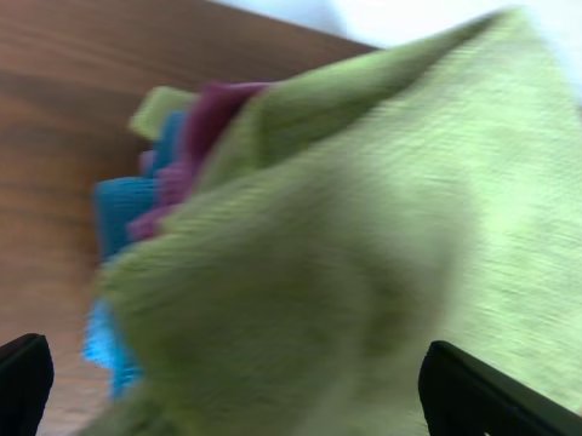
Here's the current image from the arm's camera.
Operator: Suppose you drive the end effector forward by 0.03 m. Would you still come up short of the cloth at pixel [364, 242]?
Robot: no
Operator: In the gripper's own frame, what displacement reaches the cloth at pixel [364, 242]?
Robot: 3.5 cm to the right, 2.1 cm up, 2.0 cm forward.
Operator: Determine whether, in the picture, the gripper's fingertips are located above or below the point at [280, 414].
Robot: Above.
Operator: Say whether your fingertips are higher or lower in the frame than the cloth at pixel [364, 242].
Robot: Lower.
